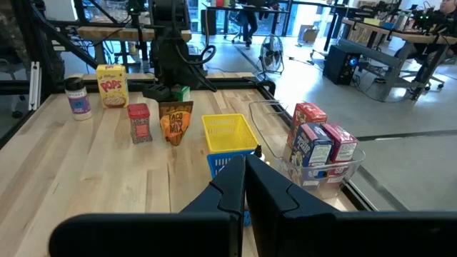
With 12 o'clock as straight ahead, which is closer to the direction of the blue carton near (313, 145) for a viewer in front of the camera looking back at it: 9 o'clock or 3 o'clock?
9 o'clock

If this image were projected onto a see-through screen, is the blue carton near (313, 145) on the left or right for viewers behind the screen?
left

